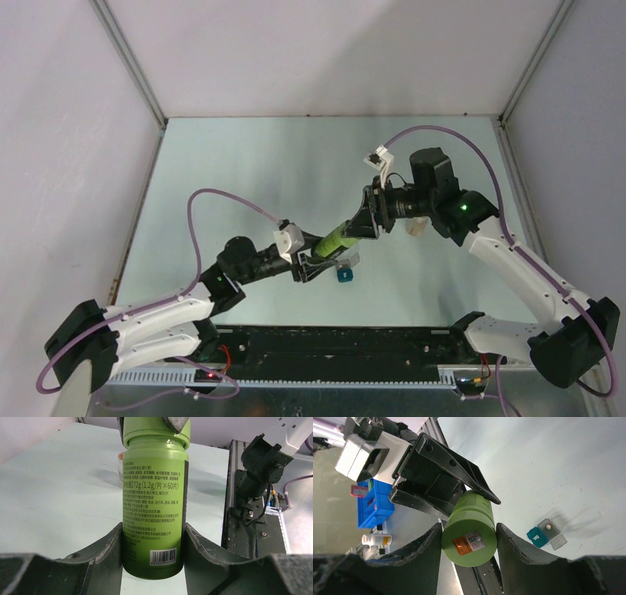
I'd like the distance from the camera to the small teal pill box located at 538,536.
13.0 in
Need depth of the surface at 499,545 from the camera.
5.2 in
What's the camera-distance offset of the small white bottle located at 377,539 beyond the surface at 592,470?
13.8 in
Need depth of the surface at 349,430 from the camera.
5.9 in
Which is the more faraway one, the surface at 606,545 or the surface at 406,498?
the surface at 606,545
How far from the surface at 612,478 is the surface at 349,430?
15.9 in
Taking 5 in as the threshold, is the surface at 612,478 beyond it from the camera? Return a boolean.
true
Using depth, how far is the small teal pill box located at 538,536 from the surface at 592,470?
6.6 in
